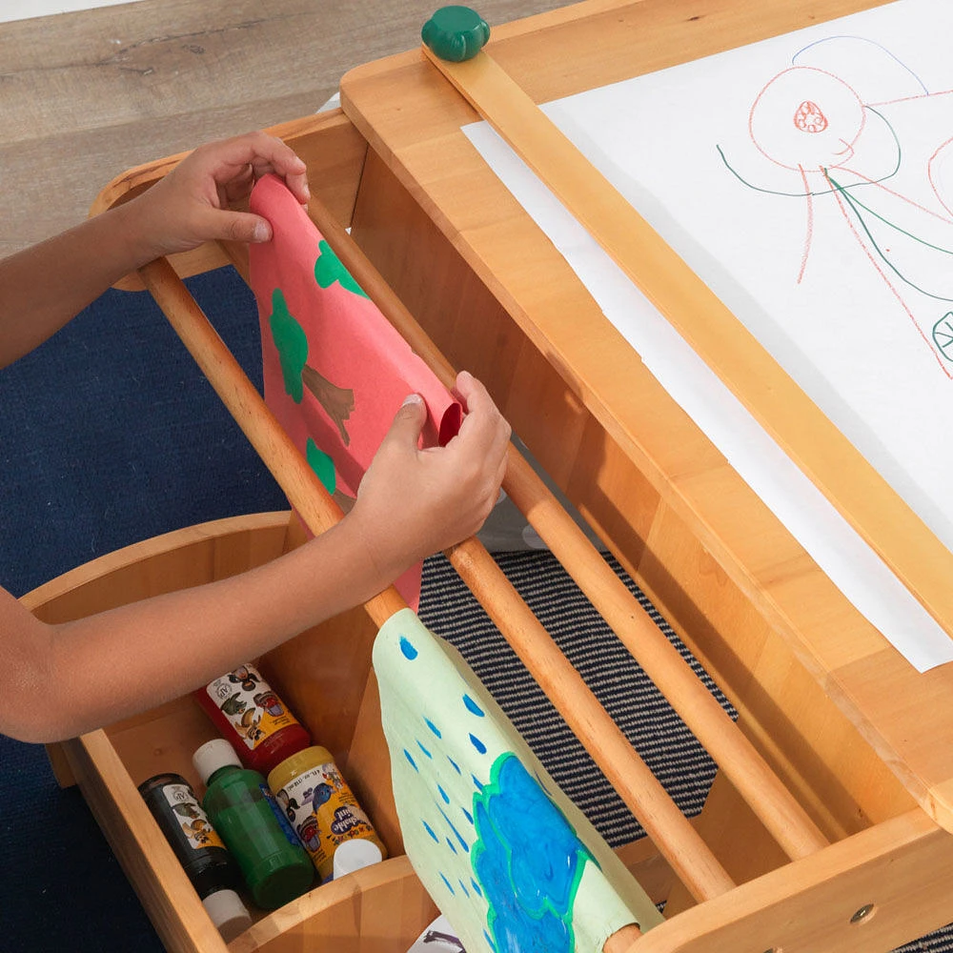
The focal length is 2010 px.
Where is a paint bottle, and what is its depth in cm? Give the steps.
Position in the image: (252, 827)
Endpoints: (206, 743), (292, 900)
Size in pixels = sqrt((292 - 206)^2 + (900 - 743)^2) = 179 px
Physical size ≈ 12.8 cm
Depth = focal length * physical size / size in pixels = 2010 * 12.8 / 179 = 143.7 cm
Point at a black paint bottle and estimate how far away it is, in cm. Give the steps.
Position in the image: (198, 850)
Endpoints: (158, 776), (240, 932)
Size in pixels = sqrt((240 - 158)^2 + (932 - 776)^2) = 176 px
Physical size ≈ 12.5 cm
Depth = focal length * physical size / size in pixels = 2010 * 12.5 / 176 = 142.8 cm
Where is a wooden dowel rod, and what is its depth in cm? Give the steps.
Position in the image: (608, 590)
Endpoints: (313, 199), (808, 852)
Size in pixels = sqrt((808 - 313)^2 + (852 - 199)^2) = 819 px
Physical size ≈ 45.7 cm
Depth = focal length * physical size / size in pixels = 2010 * 45.7 / 819 = 112.2 cm
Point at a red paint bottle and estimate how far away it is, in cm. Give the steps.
Position in the image: (253, 719)
Endpoints: (214, 679), (289, 756)
Size in pixels = sqrt((289 - 214)^2 + (756 - 679)^2) = 107 px
Physical size ≈ 8.0 cm
Depth = focal length * physical size / size in pixels = 2010 * 8.0 / 107 = 150.3 cm
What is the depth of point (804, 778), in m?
1.151
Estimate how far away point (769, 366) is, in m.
1.174
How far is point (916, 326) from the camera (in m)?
1.205
